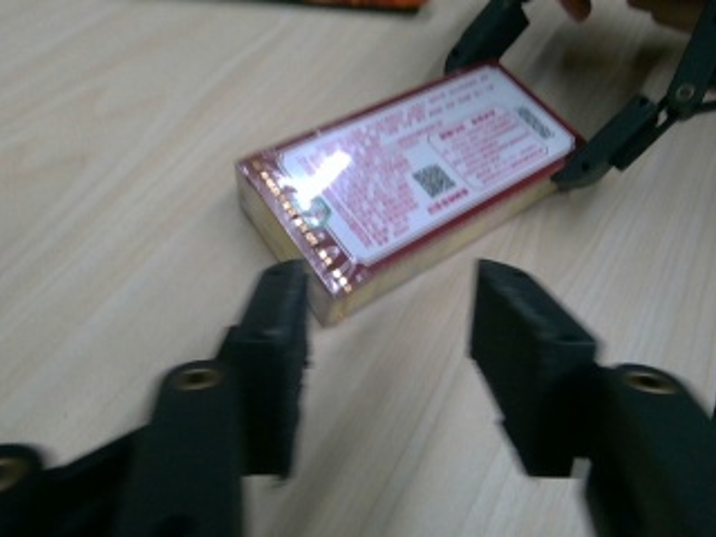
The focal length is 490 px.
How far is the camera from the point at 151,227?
16.7 centimetres

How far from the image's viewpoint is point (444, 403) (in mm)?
152

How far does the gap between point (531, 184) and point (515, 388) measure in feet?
0.354

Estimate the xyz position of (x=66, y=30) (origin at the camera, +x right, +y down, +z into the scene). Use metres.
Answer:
(-0.128, -0.105, 0.208)

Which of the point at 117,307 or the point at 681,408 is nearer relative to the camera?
the point at 681,408

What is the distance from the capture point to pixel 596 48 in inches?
10.03

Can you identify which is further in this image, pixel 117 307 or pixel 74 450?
pixel 117 307

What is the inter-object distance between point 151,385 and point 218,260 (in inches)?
1.80

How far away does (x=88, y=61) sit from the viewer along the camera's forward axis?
0.657 feet

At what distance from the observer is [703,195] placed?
0.213 meters

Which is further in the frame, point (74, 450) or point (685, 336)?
point (685, 336)

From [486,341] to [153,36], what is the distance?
8.00 inches

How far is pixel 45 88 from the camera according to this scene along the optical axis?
190 millimetres

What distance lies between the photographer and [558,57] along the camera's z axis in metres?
0.246

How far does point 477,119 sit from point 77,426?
0.165m

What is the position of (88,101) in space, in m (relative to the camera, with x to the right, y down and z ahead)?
(-0.108, -0.067, 0.190)

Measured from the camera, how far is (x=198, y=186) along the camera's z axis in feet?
0.583

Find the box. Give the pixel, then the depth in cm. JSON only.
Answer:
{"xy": [412, 191], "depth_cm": 15.9}
